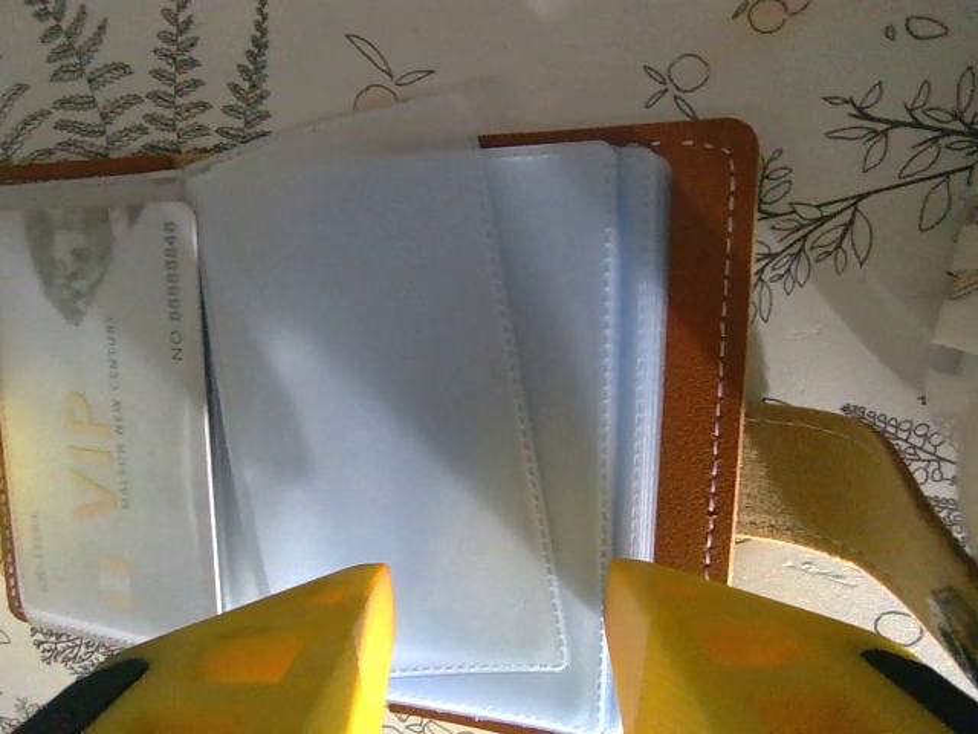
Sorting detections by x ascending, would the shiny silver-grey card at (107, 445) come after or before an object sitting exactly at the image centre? before
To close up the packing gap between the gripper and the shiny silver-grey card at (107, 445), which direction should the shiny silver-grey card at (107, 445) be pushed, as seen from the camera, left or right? right
